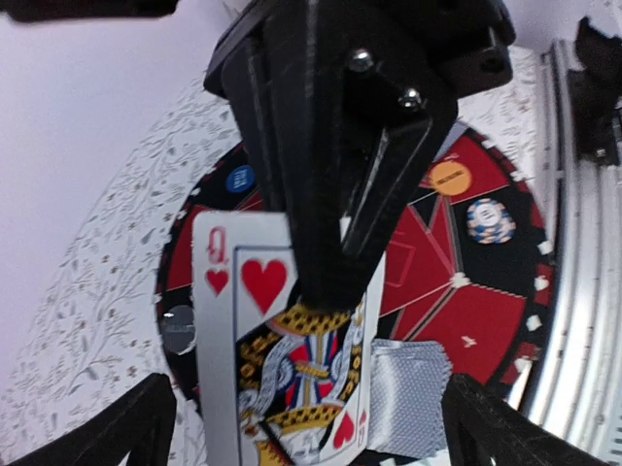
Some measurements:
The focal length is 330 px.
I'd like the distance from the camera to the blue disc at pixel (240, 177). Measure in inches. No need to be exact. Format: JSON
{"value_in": 18}
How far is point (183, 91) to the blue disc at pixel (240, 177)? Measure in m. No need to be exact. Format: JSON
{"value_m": 0.36}
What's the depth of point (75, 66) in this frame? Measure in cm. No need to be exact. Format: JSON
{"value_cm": 46}
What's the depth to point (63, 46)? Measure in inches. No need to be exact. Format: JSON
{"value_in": 17}
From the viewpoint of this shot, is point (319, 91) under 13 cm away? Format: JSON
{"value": true}
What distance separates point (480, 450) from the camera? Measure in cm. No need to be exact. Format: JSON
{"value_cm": 7}
